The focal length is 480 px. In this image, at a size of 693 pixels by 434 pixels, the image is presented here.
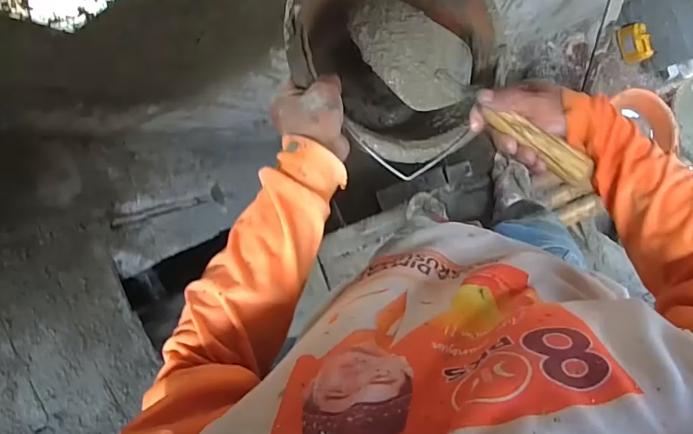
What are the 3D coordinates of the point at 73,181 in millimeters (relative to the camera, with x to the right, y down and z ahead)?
(-724, -74, 1099)

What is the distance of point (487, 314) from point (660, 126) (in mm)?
1051

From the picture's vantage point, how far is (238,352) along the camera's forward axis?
0.355 meters

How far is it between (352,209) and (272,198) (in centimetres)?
293.2

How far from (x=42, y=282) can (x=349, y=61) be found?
811mm

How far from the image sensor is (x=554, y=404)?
7.11 inches

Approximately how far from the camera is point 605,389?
182 mm

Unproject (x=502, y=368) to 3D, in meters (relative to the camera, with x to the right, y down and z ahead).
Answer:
(0.072, 0.073, 0.207)

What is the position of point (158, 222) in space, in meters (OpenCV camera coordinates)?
(-0.590, 0.027, 1.401)

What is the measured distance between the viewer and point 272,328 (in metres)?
0.384

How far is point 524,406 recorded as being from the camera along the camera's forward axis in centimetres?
18.3

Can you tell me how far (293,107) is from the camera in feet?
1.341

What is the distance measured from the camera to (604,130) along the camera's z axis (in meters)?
0.373

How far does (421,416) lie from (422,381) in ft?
0.082

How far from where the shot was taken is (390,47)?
1.554 feet

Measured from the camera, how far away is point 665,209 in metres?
0.327
